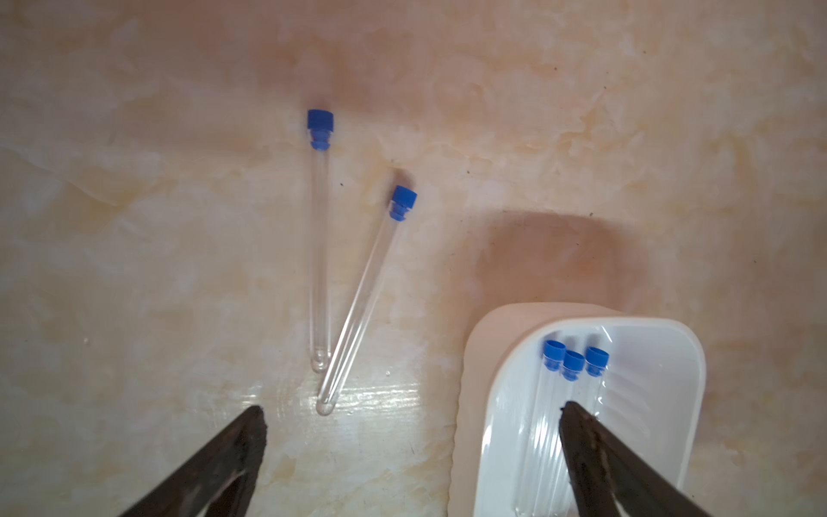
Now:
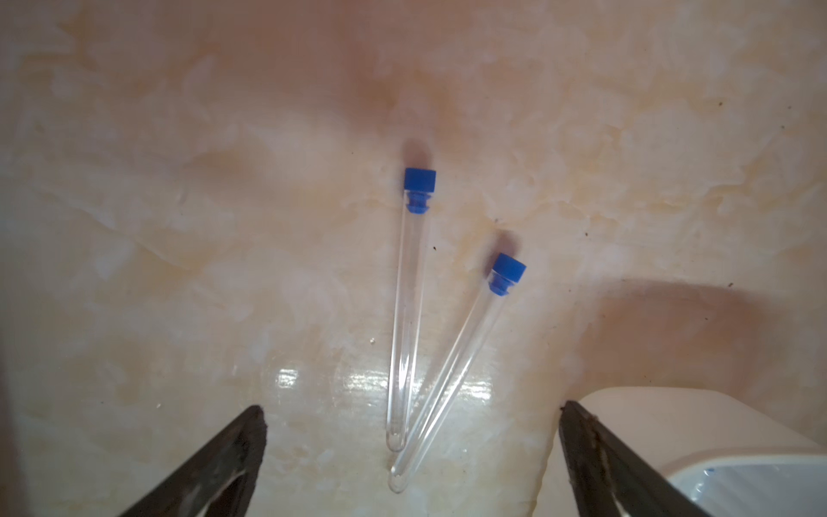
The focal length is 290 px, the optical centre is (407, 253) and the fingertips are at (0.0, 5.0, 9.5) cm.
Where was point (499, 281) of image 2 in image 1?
[397, 209]
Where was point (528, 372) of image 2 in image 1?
[436, 297]
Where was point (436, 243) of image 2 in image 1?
[342, 180]
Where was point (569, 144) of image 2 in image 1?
[443, 98]
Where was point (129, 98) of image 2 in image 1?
[60, 52]
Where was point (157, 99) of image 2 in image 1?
[86, 53]
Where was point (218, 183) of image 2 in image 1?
[143, 127]
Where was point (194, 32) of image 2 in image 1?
out of view
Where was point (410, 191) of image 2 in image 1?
[312, 130]
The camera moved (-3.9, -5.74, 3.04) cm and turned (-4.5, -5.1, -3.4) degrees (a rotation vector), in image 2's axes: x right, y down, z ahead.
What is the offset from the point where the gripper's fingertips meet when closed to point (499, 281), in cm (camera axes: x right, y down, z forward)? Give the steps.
Match in image 1: (397, 209)
Lens distortion: small
Corrected for the turn = (397, 209) rotated by (4.5, 5.1, 3.4) degrees = (426, 186)
Parallax in y = 186 - 281 = -95 px
Pixels from centre = 186 - 253 = -67 px
Depth = (focal length × move down - pixels from centre × move ahead) / parallax = (290 × (-5.74) - (-67) × 3.04) / (-95) = (-1664.6 - (-203.68)) / (-95) = -1460.92 / (-95) = 15.4 cm
Right of the camera = (x - centre x) × depth / focal length = (499 - 407) × 15.4 / 290 = 4.9 cm
Down from the camera = (y - centre y) × depth / focal length = (281 - 253) × 15.4 / 290 = 1.5 cm
Offset = (right, down, depth) - fingertips = (4.9, 1.5, 15.4) - (0.0, 5.0, 9.5) = (4.9, -3.5, 5.9) cm
Between the fingers? no
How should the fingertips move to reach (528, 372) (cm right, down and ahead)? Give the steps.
Match in image 1: (436, 297)
Lens distortion: small
Corrected for the turn = (436, 297) rotated by (4.5, 5.1, 3.4) degrees = (460, 277)
Parallax in y = 277 - 372 = -95 px
Pixels from centre = 277 - 253 = 24 px
Depth = (focal length × move down - pixels from centre × move ahead) / parallax = (290 × (-5.74) - 24 × 3.04) / (-95) = (-1664.6 - 72.96) / (-95) = -1737.56 / (-95) = 18.3 cm
Right of the camera ≈ 7.6 cm
Down from the camera ≈ 7.1 cm
Offset = (right, down, depth) - fingertips = (7.6, 7.1, 18.3) - (0.0, 5.0, 9.5) = (7.6, 2.1, 8.8) cm
Between the fingers? no
